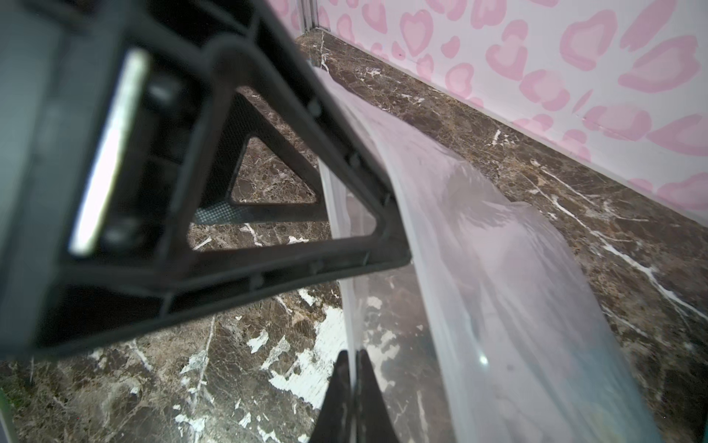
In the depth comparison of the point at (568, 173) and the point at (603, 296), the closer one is the point at (603, 296).
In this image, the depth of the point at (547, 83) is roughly 39.6 centimeters.
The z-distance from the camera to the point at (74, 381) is 25.9 centimeters.
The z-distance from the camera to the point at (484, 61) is 43.6 centimeters.
